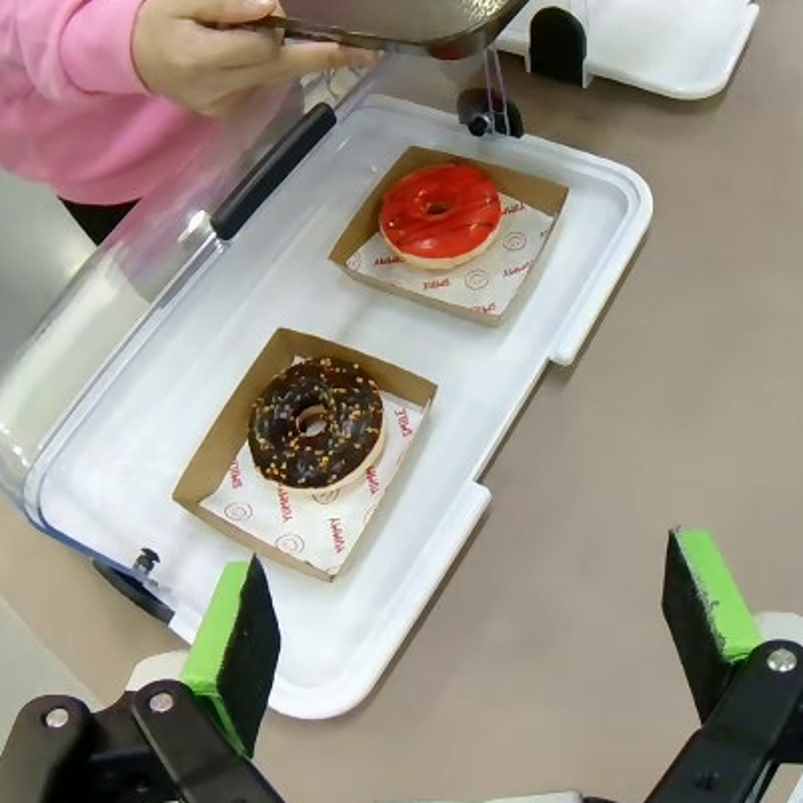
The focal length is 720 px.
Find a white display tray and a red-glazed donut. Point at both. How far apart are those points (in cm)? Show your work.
White display tray: pixel (99, 487), depth ≈ 48.8 cm
Red-glazed donut: pixel (441, 213), depth ≈ 54.2 cm
Gap in the image plane ≈ 32.7 cm
Depth gap = 54.2 − 48.8 = 5.4 cm
Total distance = √(gap in the image plane² + depth gap²) = √(32.7² + 5.4²) = 33.1 cm
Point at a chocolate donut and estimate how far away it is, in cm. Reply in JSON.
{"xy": [317, 433], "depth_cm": 45.6}
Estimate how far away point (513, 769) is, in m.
0.363
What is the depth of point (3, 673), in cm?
125.9
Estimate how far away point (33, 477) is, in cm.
30.6
